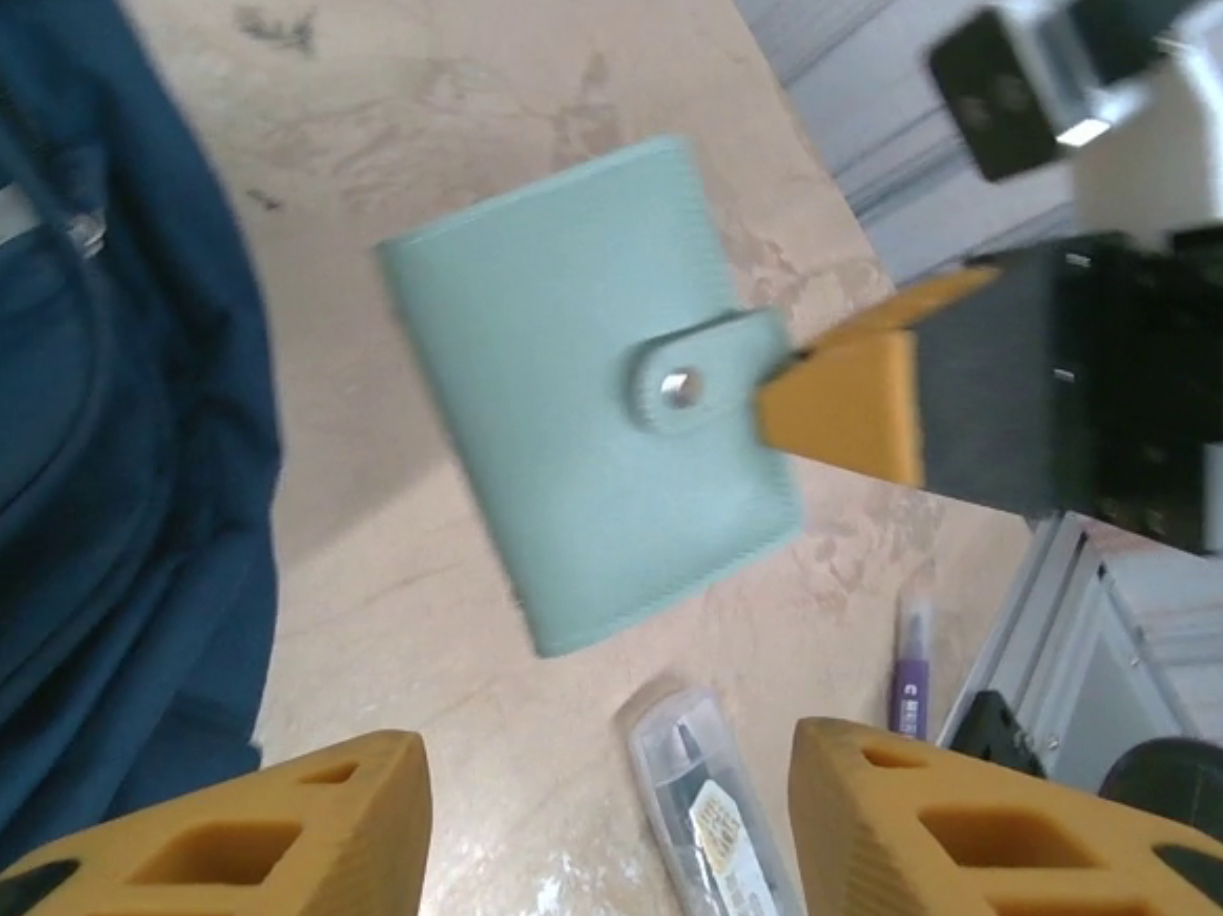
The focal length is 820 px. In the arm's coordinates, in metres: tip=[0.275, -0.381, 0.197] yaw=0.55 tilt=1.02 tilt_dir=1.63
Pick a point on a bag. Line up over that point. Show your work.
Bag: at (78, 381)
Going straight down, the gripper lands at: (208, 781)
Gap right in the image ≈ -0.057 m
Gap up in the image ≈ 0.072 m
Image right, in the arm's axes = (cos(yaw), sin(yaw)) = (cos(0.55), sin(0.55)) = (0.853, 0.523)
Image up, in the arm's axes = (-sin(yaw), cos(yaw)) = (-0.523, 0.853)
Move = gap right × image right + gap up × image up = -0.057 × (0.853, 0.523) + 0.072 × (-0.523, 0.853) = (-0.086, 0.032) m
Target = tip + move = (0.275, -0.381) + (-0.086, 0.032) = (0.189, -0.349) m
Length of the move = √((-0.086)² + 0.032²) = 0.092 m
Lined up already (within 0.02 m)? 0.092 ≥ 0.02, so no
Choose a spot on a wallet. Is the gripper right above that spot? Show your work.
Wallet: at (583, 389)
Going straight down, the gripper lands at: (208, 781)
Gap right in the image ≈ 0.036 m
Gap up in the image ≈ 0.081 m
Image right, in the arm's axes = (cos(yaw), sin(yaw)) = (cos(0.55), sin(0.55)) = (0.853, 0.523)
Image up, in the arm's axes = (-sin(yaw), cos(yaw)) = (-0.523, 0.853)
Move = gap right × image right + gap up × image up = 0.036 × (0.853, 0.523) + 0.081 × (-0.523, 0.853) = (-0.012, 0.088) m
Target = tip + move = (0.275, -0.381) + (-0.012, 0.088) = (0.263, -0.293) m
Length of the move = √((-0.012)² + 0.088²) = 0.089 m
Lined up (within 0.02 m)? 0.089 ≥ 0.02, so no
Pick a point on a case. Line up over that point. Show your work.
Case: at (719, 820)
Going straight down, the gripper lands at: (208, 781)
Gap right in the image ≈ 0.178 m
Gap up in the image ≈ -0.010 m
Image right, in the arm's axes = (cos(yaw), sin(yaw)) = (cos(0.55), sin(0.55)) = (0.853, 0.523)
Image up, in the arm's axes = (-sin(yaw), cos(yaw)) = (-0.523, 0.853)
Move = gap right × image right + gap up × image up = 0.178 × (0.853, 0.523) + (-0.010) × (-0.523, 0.853) = (0.157, 0.085) m
Target = tip + move = (0.275, -0.381) + (0.157, 0.085) = (0.432, -0.296) m
Length of the move = √(0.157² + 0.085²) = 0.179 m
Lined up already (within 0.02 m)? 0.179 ≥ 0.02, so no
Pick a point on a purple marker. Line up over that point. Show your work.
Purple marker: at (915, 671)
Going straight down, the gripper lands at: (208, 781)
Gap right in the image ≈ 0.328 m
Gap up in the image ≈ 0.058 m
Image right, in the arm's axes = (cos(yaw), sin(yaw)) = (cos(0.55), sin(0.55)) = (0.853, 0.523)
Image up, in the arm's axes = (-sin(yaw), cos(yaw)) = (-0.523, 0.853)
Move = gap right × image right + gap up × image up = 0.328 × (0.853, 0.523) + 0.058 × (-0.523, 0.853) = (0.249, 0.221) m
Target = tip + move = (0.275, -0.381) + (0.249, 0.221) = (0.524, -0.160) m
Length of the move = √(0.249² + 0.221²) = 0.333 m
Lined up already (within 0.02 m)? 0.333 ≥ 0.02, so no
